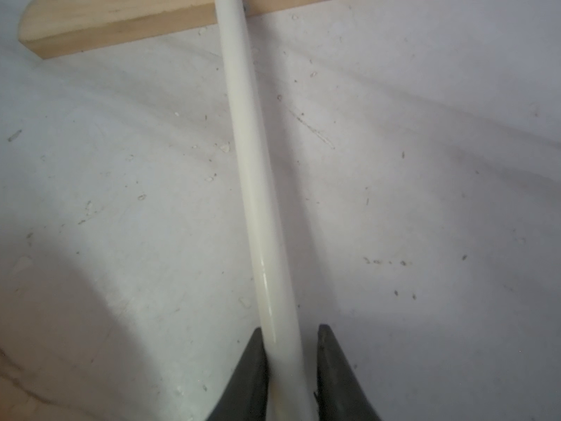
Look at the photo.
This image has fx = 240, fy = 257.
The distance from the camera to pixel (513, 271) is 9.5 centimeters.
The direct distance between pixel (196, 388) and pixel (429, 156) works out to 13.5 centimeters.
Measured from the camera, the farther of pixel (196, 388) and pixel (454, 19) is pixel (454, 19).
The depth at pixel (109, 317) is 10.1 centimeters.
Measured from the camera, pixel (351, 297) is 9.7 centimeters away.
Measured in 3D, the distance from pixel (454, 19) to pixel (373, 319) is 14.8 centimeters.
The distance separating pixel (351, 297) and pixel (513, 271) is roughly 6.9 centimeters.
